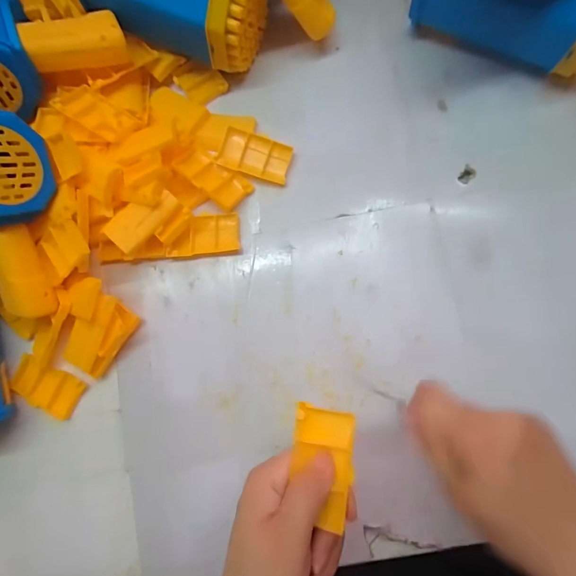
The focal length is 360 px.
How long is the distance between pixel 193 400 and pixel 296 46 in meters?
0.340

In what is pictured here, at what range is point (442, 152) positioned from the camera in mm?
310

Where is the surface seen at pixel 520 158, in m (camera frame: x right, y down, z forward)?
(0.193, -0.107, 0.300)

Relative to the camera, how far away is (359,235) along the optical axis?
0.310 meters

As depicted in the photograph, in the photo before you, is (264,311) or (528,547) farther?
(264,311)

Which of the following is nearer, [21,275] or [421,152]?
[21,275]

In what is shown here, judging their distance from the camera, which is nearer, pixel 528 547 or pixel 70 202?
pixel 528 547

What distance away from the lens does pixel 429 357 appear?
288mm

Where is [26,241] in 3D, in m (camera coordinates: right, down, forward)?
(-0.210, -0.037, 0.291)

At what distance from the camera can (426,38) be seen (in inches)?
12.82

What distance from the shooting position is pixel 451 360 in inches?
11.18

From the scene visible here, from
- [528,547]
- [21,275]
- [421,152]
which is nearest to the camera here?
[528,547]

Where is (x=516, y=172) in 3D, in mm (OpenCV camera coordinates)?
(188, -95, 298)

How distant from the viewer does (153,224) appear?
306 mm

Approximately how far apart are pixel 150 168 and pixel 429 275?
0.247 metres

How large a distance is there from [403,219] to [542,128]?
138 mm

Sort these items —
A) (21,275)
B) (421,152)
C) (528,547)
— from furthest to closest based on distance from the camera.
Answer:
(421,152) > (21,275) > (528,547)

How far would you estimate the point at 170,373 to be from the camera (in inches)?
12.40

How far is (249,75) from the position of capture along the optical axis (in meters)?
0.345

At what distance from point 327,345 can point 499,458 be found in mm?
143

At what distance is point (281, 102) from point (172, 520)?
1.241ft

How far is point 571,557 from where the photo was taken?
0.180m

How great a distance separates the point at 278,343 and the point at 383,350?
87mm
